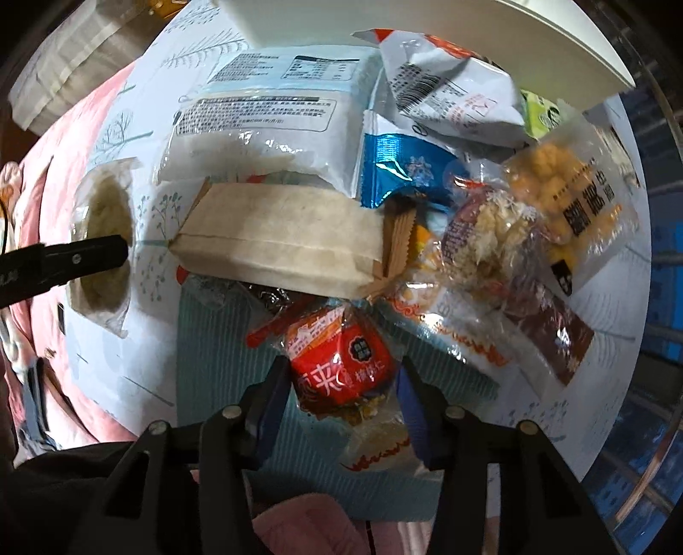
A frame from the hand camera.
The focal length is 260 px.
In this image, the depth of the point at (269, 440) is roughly 0.07 m.
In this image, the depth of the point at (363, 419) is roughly 0.11 m.
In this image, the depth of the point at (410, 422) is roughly 0.09 m.
